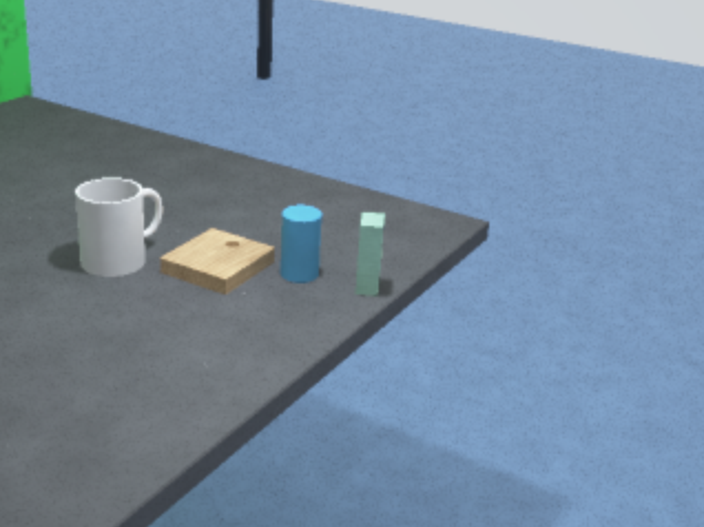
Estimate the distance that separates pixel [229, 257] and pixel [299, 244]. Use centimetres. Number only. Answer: 9.3
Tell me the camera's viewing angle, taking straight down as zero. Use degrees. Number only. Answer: 63
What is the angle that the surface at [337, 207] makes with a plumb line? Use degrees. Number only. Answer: 90
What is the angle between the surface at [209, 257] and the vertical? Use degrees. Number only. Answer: 90
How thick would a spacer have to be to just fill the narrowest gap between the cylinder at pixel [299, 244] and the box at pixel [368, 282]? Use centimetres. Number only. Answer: 4.8
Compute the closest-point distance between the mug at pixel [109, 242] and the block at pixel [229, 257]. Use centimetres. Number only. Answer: 2.8
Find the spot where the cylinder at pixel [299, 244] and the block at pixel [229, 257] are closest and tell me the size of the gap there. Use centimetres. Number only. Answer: 2.0
